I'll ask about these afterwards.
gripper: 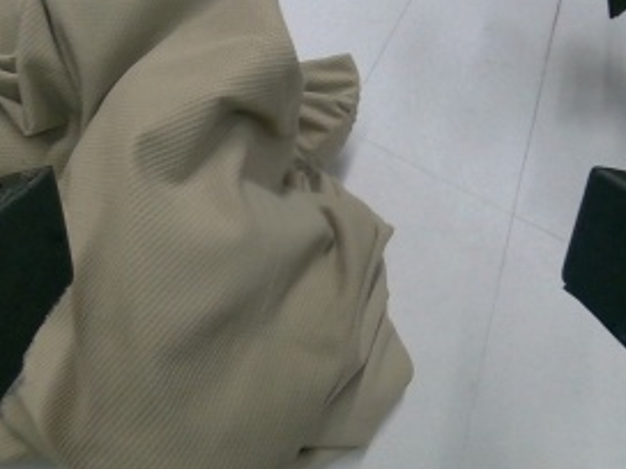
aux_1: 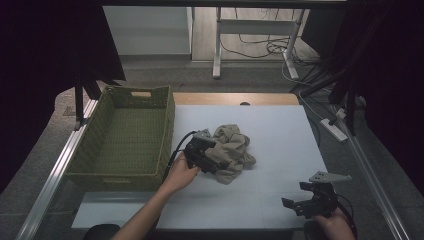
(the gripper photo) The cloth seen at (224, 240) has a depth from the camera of 106 millimetres.
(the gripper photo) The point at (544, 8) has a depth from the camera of 352 millimetres.
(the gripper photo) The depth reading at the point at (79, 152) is 123 millimetres.
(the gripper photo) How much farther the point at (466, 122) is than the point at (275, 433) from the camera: 159 millimetres.
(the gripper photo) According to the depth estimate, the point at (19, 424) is 118 millimetres from the camera.
